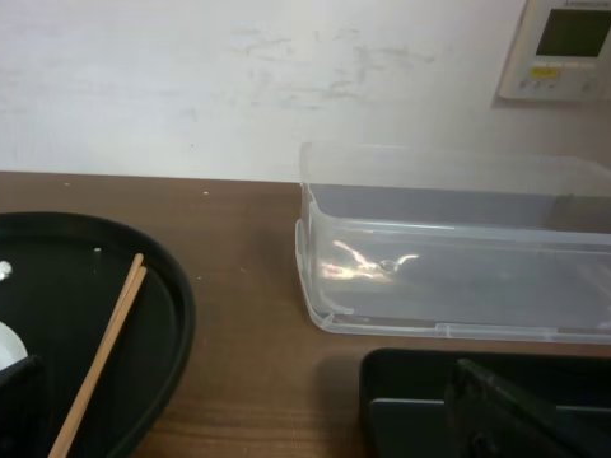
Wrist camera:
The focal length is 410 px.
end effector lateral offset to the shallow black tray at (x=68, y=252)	7 in to the left
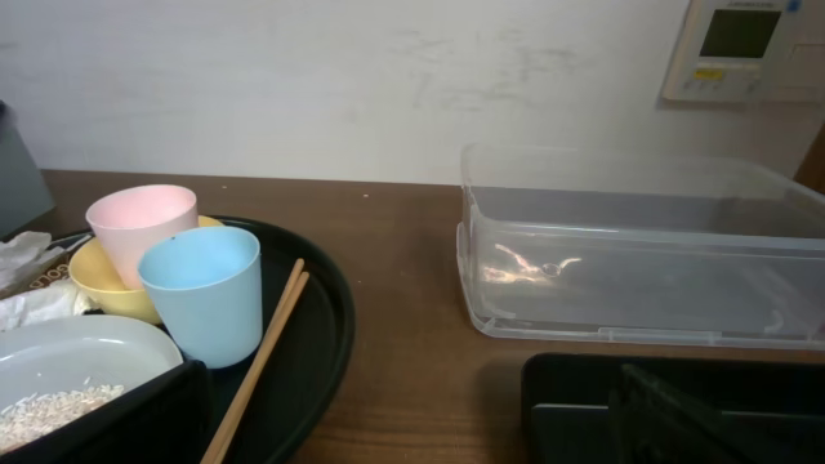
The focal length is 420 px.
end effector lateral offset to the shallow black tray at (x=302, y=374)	3 in to the left
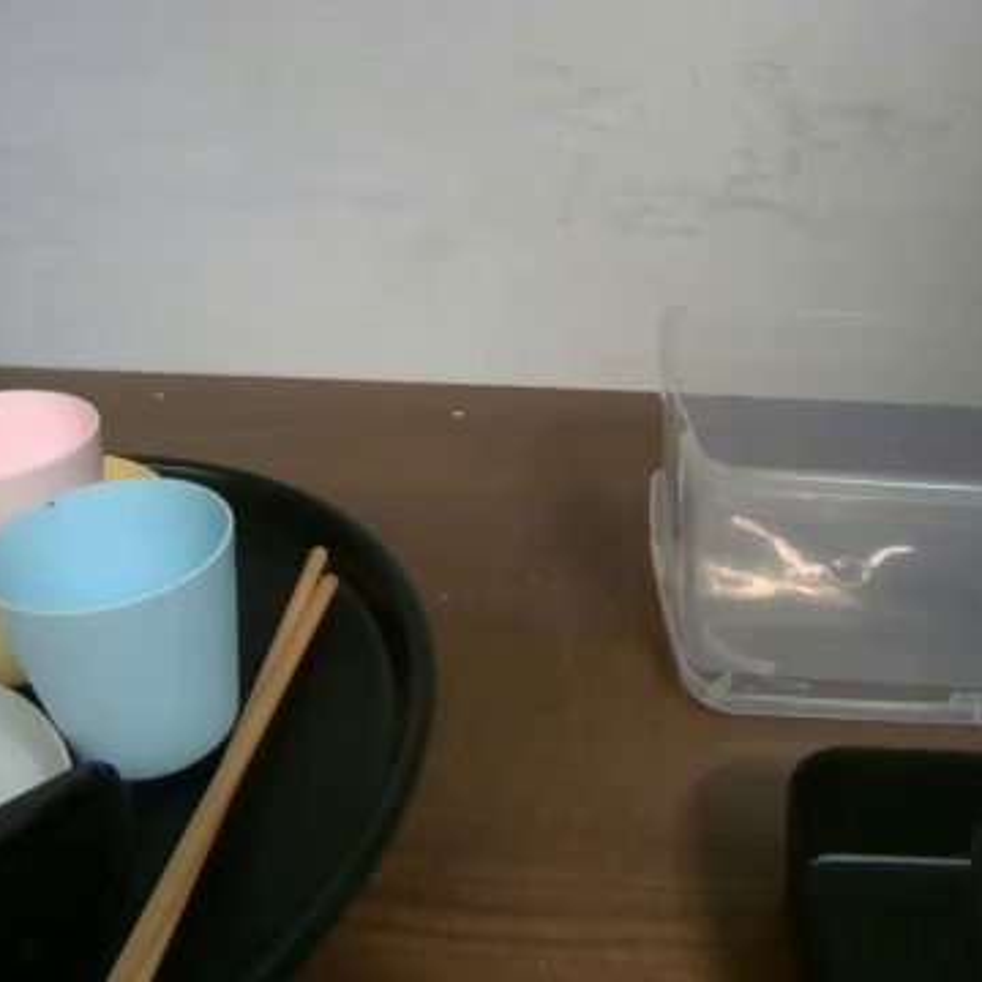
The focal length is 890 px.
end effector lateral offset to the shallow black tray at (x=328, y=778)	3 in to the left
